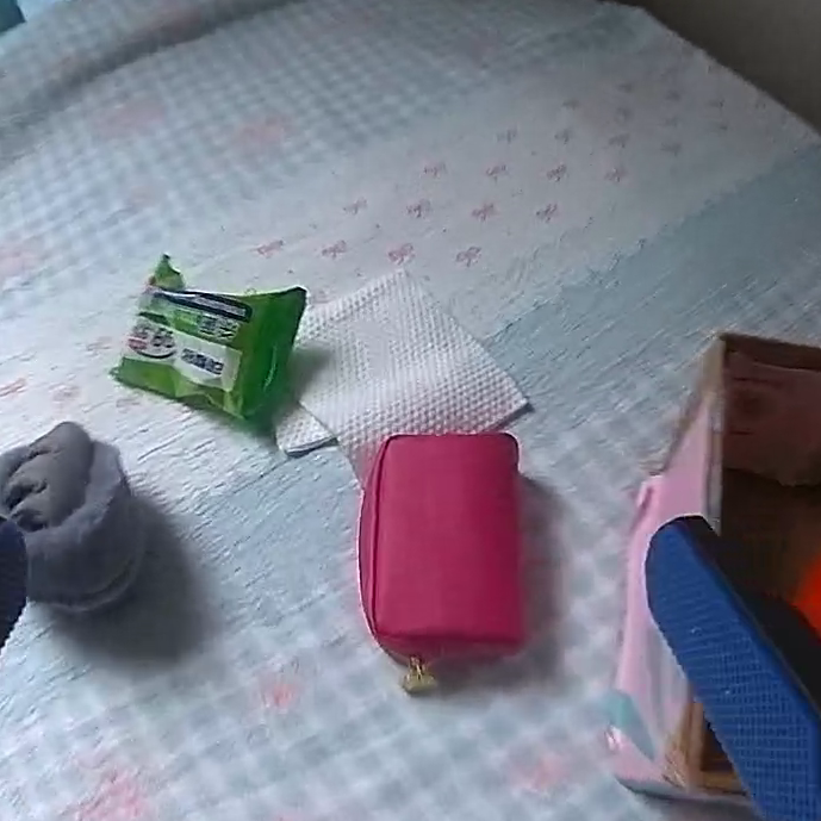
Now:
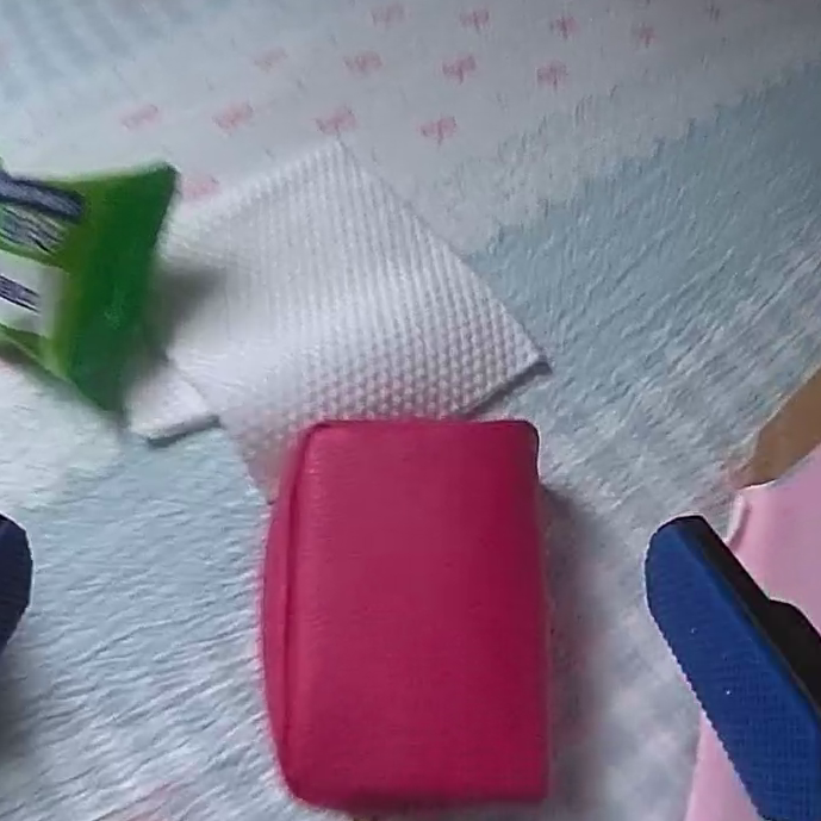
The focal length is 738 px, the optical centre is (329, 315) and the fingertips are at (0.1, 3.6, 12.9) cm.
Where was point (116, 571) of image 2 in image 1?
[268, 531]
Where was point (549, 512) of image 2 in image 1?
[527, 491]
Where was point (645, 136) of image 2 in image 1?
[608, 254]
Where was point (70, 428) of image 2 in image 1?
[238, 447]
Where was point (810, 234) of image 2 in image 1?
[722, 316]
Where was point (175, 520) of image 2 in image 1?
[306, 499]
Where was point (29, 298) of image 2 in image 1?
[216, 367]
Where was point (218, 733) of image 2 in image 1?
[330, 625]
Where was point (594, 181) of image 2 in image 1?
[569, 288]
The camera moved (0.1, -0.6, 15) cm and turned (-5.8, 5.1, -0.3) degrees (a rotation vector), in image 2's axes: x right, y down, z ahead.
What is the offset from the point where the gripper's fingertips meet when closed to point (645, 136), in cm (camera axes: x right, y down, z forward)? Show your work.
In image 1: (608, 254)
Lens distortion: too large to triangulate
Depth by eye ≈ 26.8 cm
Right of the camera ≈ 12.5 cm
Down from the camera ≈ -7.1 cm
Offset = (right, down, depth) - fingertips = (12.5, -7.1, 26.8) - (0.1, 3.6, 12.9) = (12.4, -10.7, 13.9) cm
Between the fingers? no
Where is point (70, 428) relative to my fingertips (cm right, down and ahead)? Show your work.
In image 1: (238, 447)
Lens distortion: too large to triangulate
Depth by eye ≈ 22.2 cm
Right of the camera ≈ -8.2 cm
Down from the camera ≈ 3.6 cm
Offset = (right, down, depth) - fingertips = (-8.2, 3.6, 22.2) - (0.1, 3.6, 12.9) = (-8.3, 0.0, 9.3) cm
Between the fingers? no
